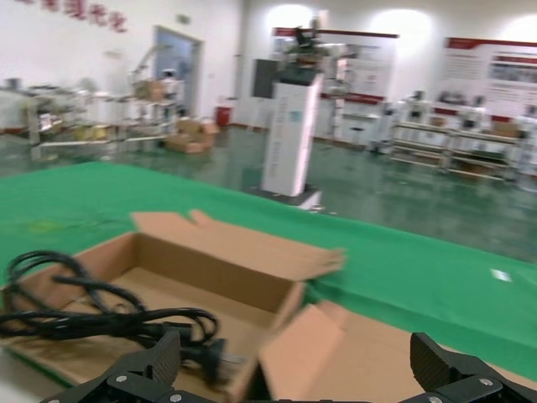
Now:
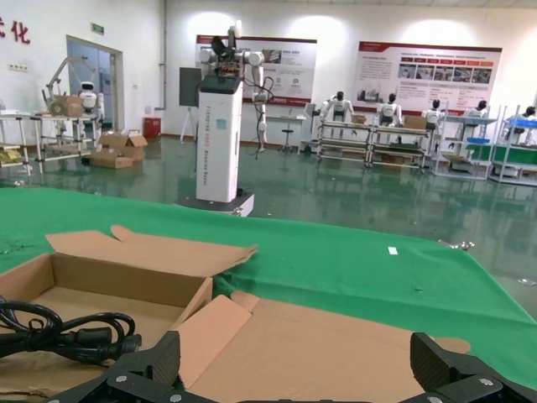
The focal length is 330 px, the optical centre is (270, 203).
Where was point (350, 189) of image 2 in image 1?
[419, 195]
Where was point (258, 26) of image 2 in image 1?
[337, 19]
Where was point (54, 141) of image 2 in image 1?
[136, 123]
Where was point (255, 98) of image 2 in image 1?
[330, 92]
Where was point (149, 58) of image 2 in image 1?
[227, 49]
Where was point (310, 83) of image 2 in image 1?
[387, 80]
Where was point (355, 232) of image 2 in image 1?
[451, 248]
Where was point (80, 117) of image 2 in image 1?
[160, 103]
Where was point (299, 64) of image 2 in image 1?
[377, 60]
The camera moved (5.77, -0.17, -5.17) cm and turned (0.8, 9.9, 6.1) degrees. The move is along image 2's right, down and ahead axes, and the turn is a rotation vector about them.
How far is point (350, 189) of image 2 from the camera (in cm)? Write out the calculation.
In image 1: (419, 195)
Lens distortion: small
Corrected for the turn = (419, 195) rotated by (-0.8, -9.9, -6.1) degrees = (353, 188)
Parallax in x = 353 - 350 = 3 px, too small to triangulate
Depth by eye ≈ 452.1 cm
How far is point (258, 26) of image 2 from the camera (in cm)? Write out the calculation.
In image 1: (337, 19)
Lens distortion: small
Corrected for the turn = (337, 19) rotated by (-0.8, -9.9, -6.1) degrees = (260, 25)
Parallax in x = 260 - 258 = 2 px, too small to triangulate
Depth by eye ≈ 649.2 cm
